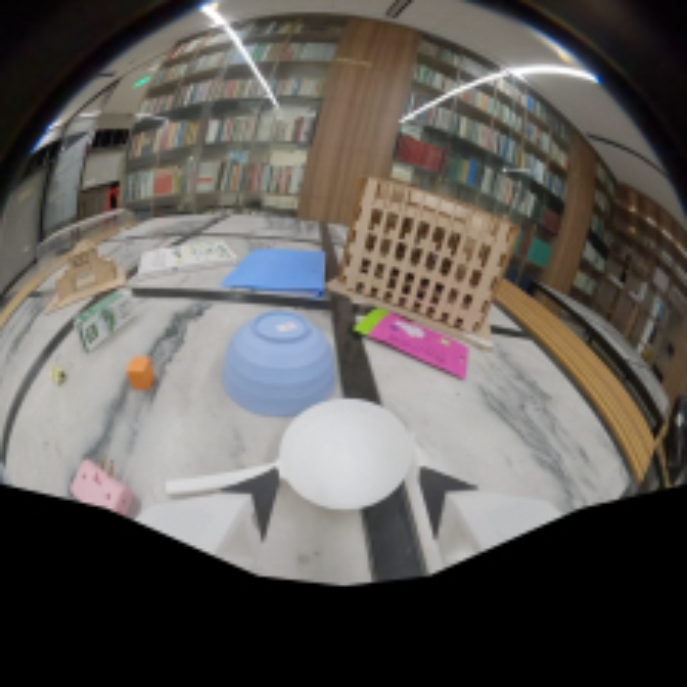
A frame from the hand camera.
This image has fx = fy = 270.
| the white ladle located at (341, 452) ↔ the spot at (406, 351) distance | 23.9 cm |
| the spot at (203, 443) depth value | 22.9 cm |
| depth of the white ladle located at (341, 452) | 22.7 cm |
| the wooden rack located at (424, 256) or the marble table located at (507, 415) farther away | the wooden rack |
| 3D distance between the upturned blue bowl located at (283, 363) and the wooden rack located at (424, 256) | 37.6 cm |
